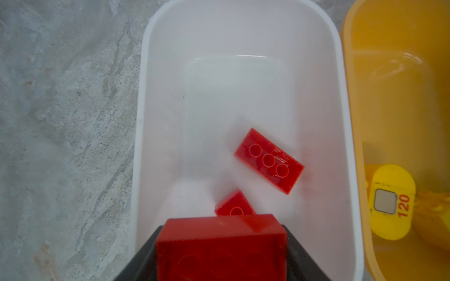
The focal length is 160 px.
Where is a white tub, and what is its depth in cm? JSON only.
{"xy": [242, 62], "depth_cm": 19.1}
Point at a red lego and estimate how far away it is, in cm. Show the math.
Location: (260, 154)
Edge pixels: (242, 141), (296, 181)
Size in the image = √((296 - 242)² + (181 - 141)²) = 67 px
True size ≈ 6.4 cm
Distance = focal length · true size / size in the image = 160 · 6.4 / 67 = 15.3 cm
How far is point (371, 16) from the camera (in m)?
0.153
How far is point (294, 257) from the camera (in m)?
0.069
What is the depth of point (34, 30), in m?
0.204
